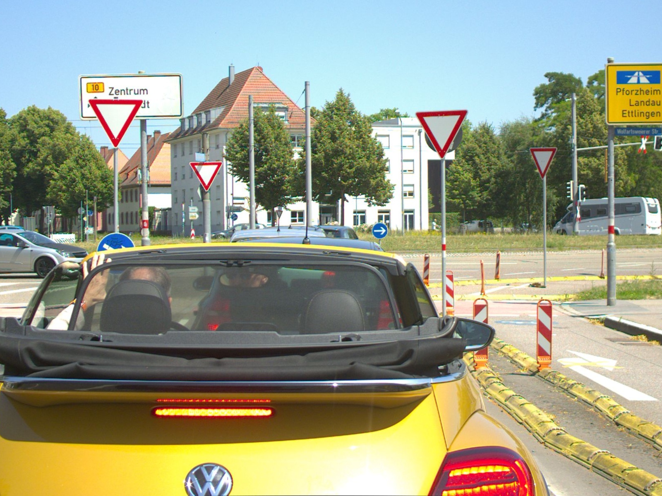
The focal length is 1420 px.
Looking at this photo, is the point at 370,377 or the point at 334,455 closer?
the point at 334,455

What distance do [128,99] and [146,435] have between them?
2234 centimetres

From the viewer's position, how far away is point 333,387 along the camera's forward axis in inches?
143

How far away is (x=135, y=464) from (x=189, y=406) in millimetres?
207

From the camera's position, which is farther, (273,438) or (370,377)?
(370,377)

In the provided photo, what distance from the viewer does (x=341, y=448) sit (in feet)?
11.3

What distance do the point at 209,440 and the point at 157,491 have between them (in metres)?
0.20

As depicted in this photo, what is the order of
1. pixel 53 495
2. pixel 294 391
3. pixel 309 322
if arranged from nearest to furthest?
1. pixel 53 495
2. pixel 294 391
3. pixel 309 322

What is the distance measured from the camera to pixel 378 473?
3395mm

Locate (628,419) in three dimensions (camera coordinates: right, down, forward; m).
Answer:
(2.25, 1.29, 10.74)

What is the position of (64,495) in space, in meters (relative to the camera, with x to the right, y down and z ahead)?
(-0.63, 0.58, 3.33)

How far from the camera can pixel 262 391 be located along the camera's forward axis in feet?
11.9

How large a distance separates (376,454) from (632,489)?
16.5 ft

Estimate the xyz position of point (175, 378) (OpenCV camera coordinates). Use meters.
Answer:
(-0.40, 0.34, 3.65)

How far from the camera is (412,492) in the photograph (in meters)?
3.39

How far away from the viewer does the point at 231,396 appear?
367 cm

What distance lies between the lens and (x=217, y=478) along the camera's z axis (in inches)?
132

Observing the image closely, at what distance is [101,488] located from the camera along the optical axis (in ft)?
11.0

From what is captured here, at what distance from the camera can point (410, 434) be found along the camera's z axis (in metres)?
3.55

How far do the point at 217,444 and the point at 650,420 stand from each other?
27.1 feet

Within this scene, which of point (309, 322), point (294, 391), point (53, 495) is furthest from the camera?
point (309, 322)

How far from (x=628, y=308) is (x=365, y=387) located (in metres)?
22.1
